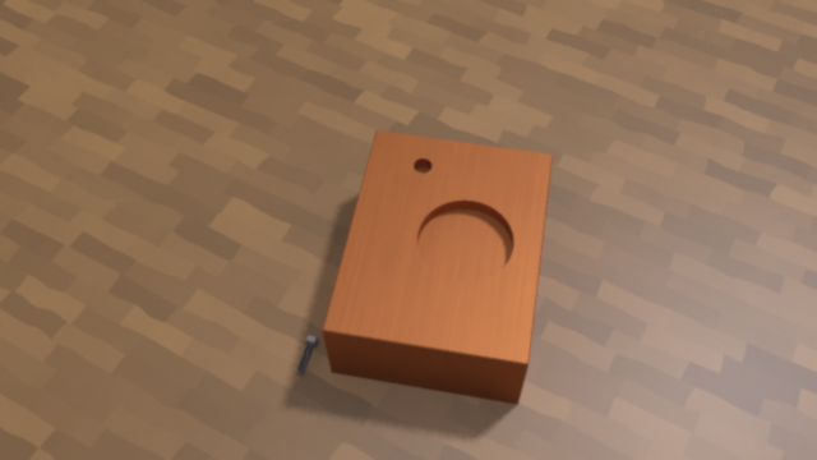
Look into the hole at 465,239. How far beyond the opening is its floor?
7 millimeters
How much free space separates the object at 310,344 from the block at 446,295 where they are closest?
8 millimeters
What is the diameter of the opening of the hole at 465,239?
43 millimeters
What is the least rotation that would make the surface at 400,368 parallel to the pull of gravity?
0 degrees
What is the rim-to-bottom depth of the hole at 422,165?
7 millimeters
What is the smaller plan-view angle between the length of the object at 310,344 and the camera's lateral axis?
74 degrees
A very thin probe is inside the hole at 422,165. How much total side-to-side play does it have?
9 millimeters
